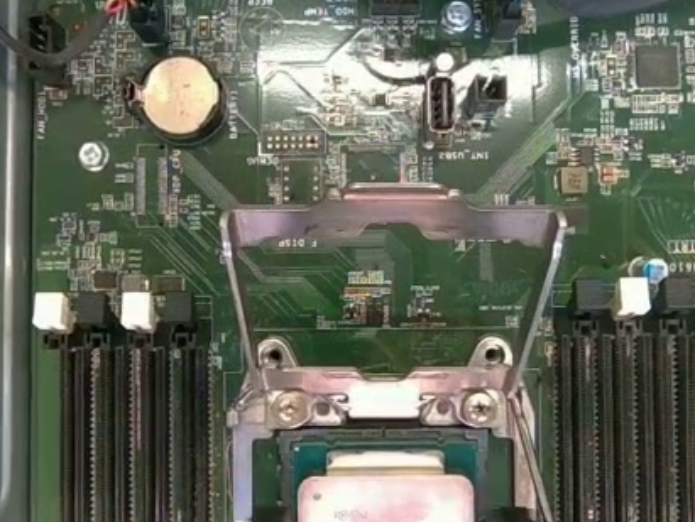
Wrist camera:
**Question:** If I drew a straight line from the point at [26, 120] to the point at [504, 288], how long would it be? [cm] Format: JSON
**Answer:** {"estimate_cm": 13.0}

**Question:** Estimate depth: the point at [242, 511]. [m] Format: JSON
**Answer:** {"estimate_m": 0.166}

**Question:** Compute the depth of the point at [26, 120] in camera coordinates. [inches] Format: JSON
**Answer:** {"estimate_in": 6.8}

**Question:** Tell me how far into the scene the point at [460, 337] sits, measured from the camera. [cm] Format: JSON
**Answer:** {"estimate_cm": 17.0}

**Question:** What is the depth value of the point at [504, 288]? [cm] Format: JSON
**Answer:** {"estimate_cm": 17.0}

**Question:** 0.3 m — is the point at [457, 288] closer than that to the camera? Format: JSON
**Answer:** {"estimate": true}

